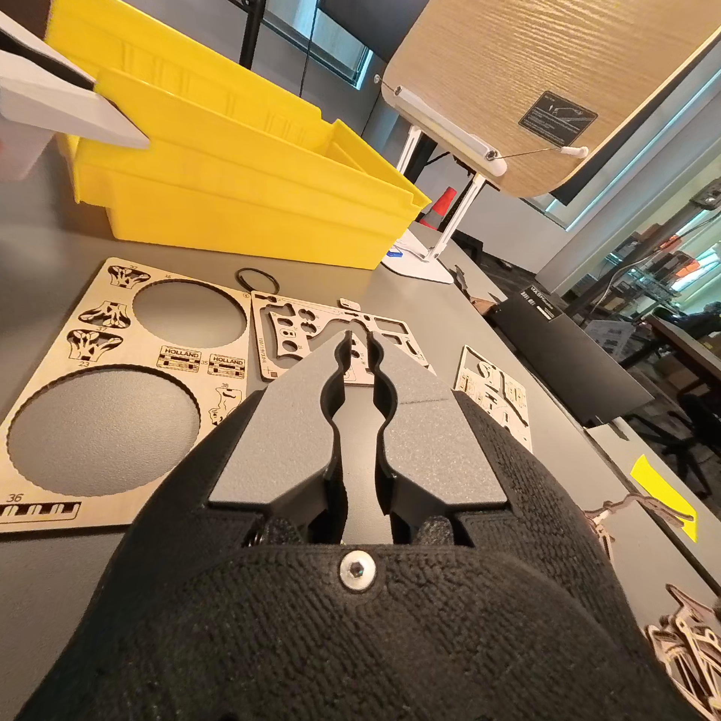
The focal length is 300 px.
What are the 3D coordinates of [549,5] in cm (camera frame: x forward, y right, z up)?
(34.5, 21.6, 40.6)

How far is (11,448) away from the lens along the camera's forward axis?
0.384 feet

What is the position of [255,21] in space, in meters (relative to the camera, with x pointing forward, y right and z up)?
(0.608, -0.211, 0.681)

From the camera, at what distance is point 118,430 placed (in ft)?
0.452

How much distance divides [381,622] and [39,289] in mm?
228

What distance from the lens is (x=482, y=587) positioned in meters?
0.048

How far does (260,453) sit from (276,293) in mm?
208

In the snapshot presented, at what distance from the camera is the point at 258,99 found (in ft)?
1.145

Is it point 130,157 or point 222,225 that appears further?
point 222,225

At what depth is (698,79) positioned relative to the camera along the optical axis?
10.459 ft

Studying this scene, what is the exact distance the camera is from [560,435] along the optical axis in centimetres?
33.8

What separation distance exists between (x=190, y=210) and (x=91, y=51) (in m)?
0.197

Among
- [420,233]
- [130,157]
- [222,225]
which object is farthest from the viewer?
[420,233]

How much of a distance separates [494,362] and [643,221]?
17.856 ft

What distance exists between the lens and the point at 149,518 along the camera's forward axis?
0.062 m

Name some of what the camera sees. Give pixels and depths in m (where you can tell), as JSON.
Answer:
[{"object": "yellow note", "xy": [659, 491]}, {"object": "punched wooden sheet", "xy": [273, 351], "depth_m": 0.217}, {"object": "black box", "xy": [566, 359], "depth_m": 0.480}, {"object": "white stand", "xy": [546, 78], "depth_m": 0.344}, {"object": "partly built wooden model", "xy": [682, 655], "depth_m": 0.175}, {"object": "black rubber ring", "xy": [239, 277]}]

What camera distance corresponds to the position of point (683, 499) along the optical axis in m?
0.380

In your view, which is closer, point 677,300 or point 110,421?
point 110,421
